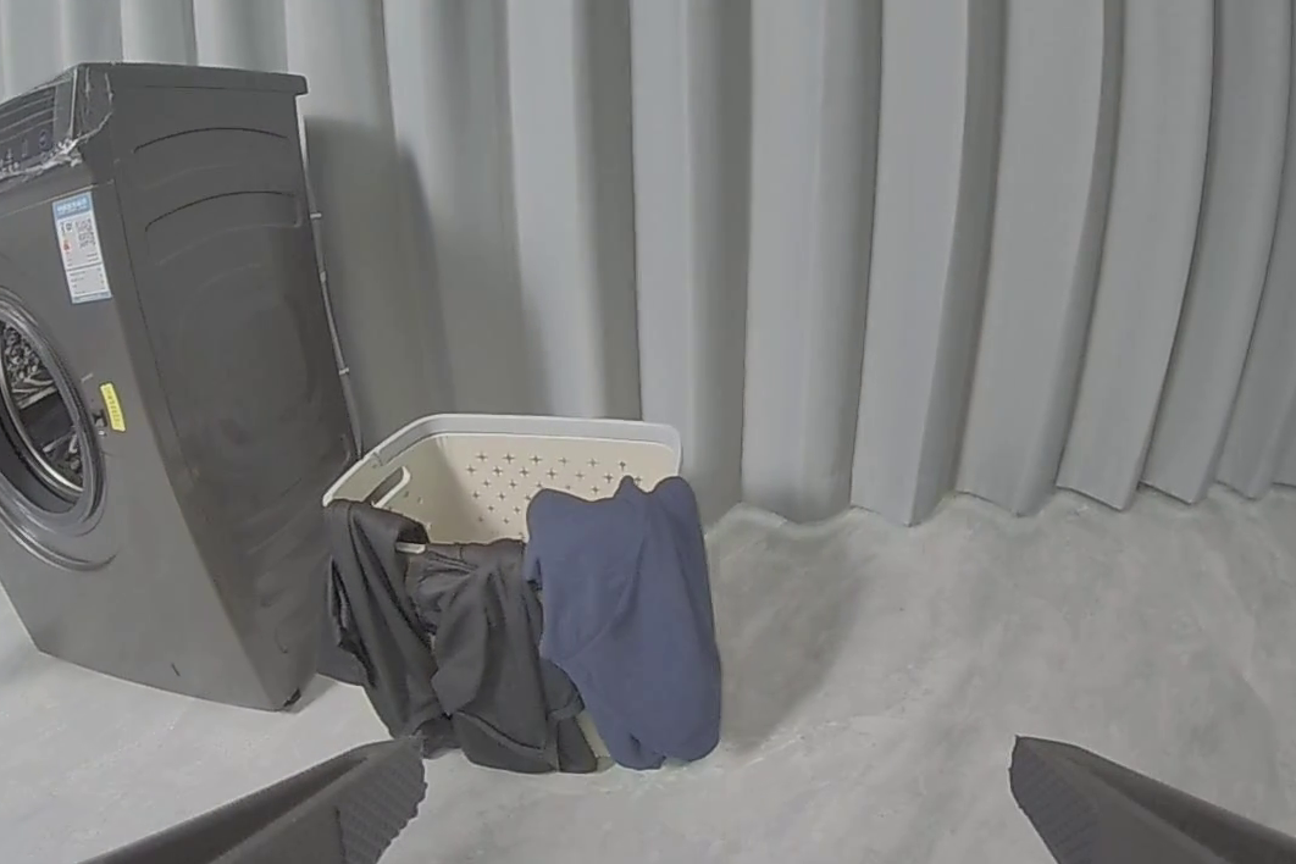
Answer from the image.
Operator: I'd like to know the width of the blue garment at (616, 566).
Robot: 6.5 in
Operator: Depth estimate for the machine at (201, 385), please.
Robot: 24.8 in
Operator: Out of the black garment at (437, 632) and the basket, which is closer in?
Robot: The black garment
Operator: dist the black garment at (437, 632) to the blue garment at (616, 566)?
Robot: 8.4 in
